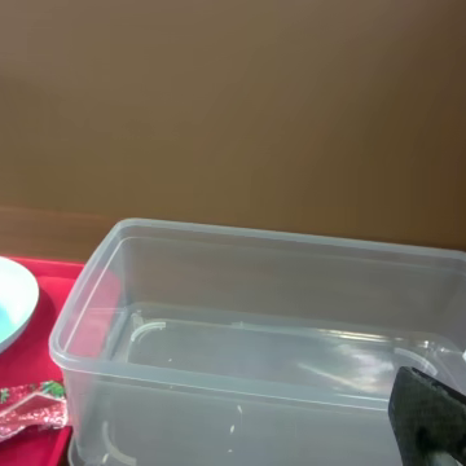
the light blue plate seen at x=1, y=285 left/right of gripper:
Left.
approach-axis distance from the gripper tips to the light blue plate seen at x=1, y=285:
11 in.
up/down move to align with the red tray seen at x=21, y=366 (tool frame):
7 in down.
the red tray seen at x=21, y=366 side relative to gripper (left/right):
Left.
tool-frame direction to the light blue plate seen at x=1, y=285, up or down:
Down.
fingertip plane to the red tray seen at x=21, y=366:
7 in.
